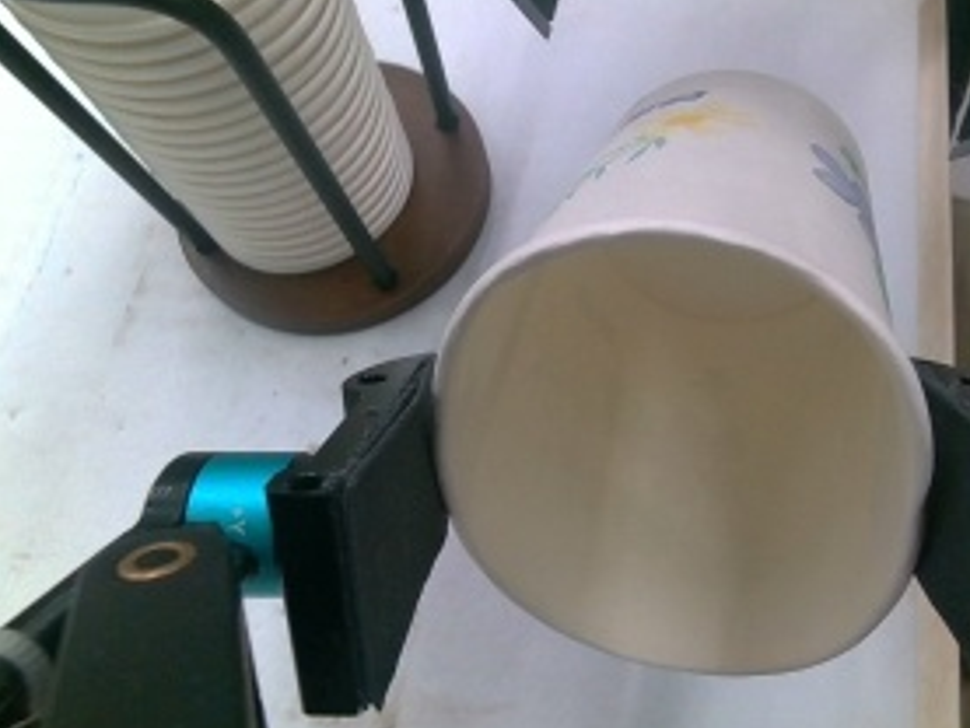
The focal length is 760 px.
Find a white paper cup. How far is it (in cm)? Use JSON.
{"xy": [684, 428], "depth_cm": 12.4}
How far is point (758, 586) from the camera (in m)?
0.102
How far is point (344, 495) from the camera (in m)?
0.072
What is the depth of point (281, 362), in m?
0.249
